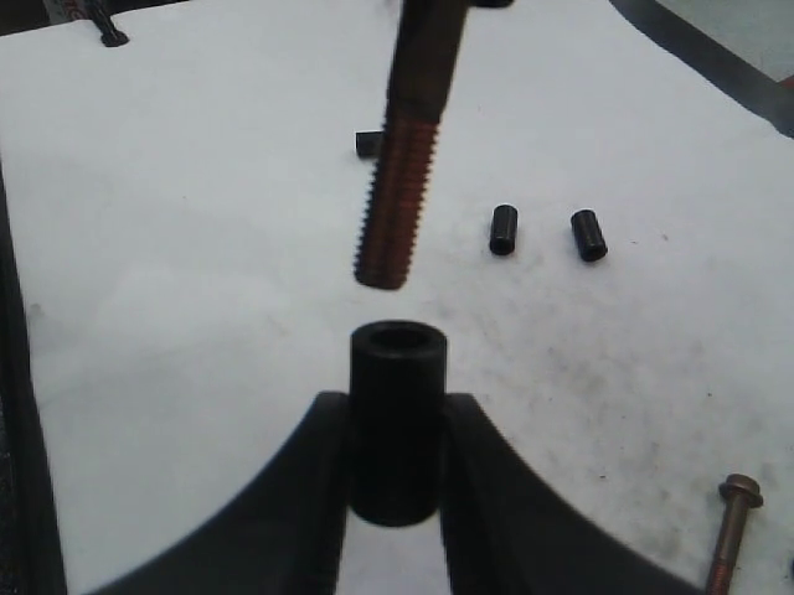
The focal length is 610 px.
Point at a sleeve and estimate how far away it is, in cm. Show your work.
Position in the image: (397, 415)
Opposite edges: (394, 526), (399, 320)
Apparent span = sqrt((399 - 394)^2 + (526 - 320)^2) = 206 px
True span ≈ 3.7 cm
Depth = focal length * true span / apparent span = 610 * 3.7 / 206 = 11.0 cm
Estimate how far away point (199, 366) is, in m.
0.353
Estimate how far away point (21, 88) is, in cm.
51.8
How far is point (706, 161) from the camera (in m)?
0.491
